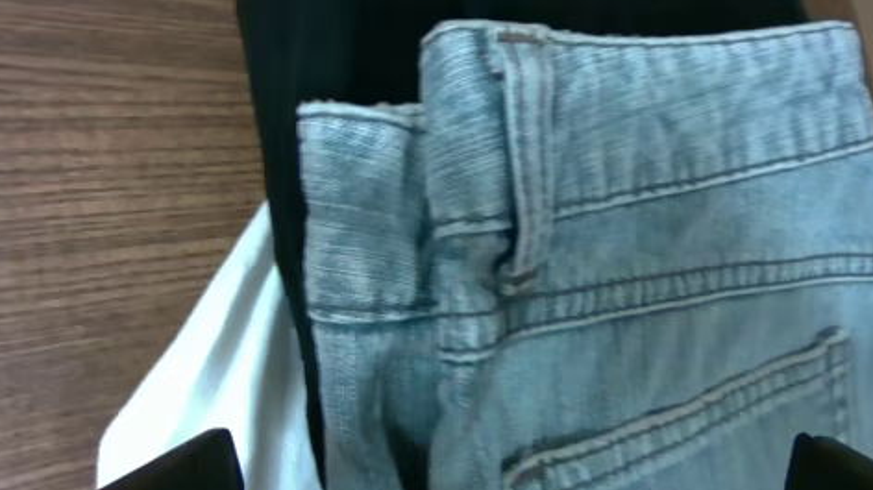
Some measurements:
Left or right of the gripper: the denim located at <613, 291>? Right
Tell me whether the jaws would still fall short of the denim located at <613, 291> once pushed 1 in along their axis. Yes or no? Yes
